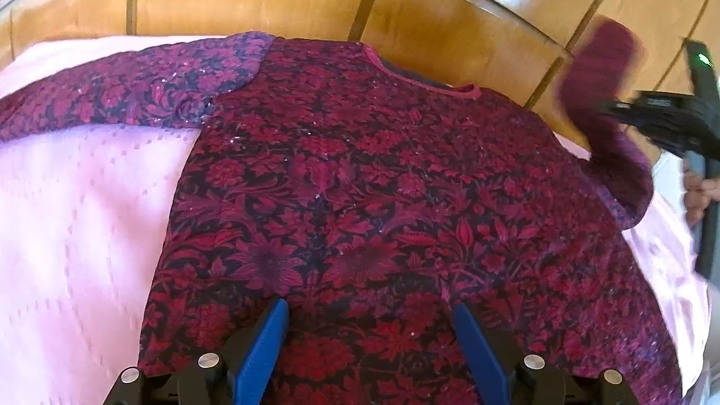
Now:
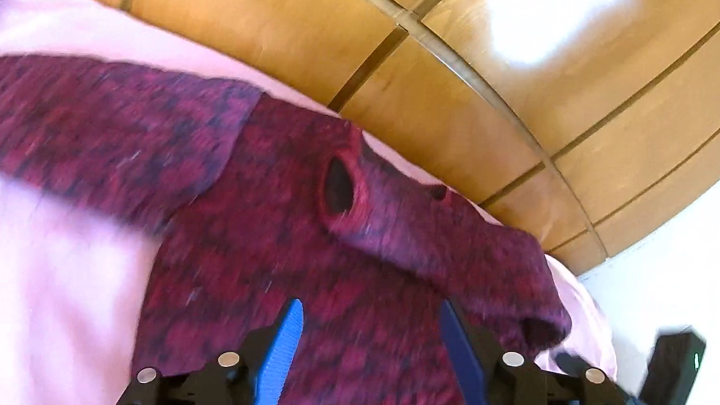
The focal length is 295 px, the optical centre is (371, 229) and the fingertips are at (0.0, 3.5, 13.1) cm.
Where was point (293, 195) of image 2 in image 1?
[322, 84]
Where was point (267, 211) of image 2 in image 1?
[300, 94]
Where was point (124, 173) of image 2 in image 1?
[167, 85]
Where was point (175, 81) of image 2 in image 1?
[197, 44]
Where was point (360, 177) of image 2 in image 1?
[382, 73]
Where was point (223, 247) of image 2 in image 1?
[262, 113]
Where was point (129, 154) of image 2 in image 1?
[167, 76]
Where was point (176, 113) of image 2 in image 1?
[203, 56]
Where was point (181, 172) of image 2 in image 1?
[215, 76]
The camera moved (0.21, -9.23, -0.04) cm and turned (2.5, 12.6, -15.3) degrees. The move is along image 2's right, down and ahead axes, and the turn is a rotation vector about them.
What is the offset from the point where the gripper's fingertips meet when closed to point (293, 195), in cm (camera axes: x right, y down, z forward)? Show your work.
In image 1: (322, 84)
Lens distortion: too large to triangulate
Depth ≈ 20.3 cm
Right of the camera = (x − centre x) × depth ÷ focal length = (293 − 371) × 20.3 ÷ 295 = -5.4 cm
Down from the camera = (y − centre y) × depth ÷ focal length = (195 − 229) × 20.3 ÷ 295 = -2.3 cm
From the fingertips = (right, down, depth) − fingertips = (-5.4, -2.3, 20.3) − (0.0, 3.5, 13.1) = (-5.4, -5.8, 7.2) cm
Is that point where the fingertips would close? no
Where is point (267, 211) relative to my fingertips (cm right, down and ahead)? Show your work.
In image 1: (300, 94)
Lens distortion: too large to triangulate
Depth ≈ 18.1 cm
Right of the camera ≈ -6.7 cm
Down from the camera ≈ -1.2 cm
From the fingertips = (right, down, depth) − fingertips = (-6.7, -1.2, 18.1) − (0.0, 3.5, 13.1) = (-6.7, -4.7, 5.0) cm
Is that point where the fingertips would close? no
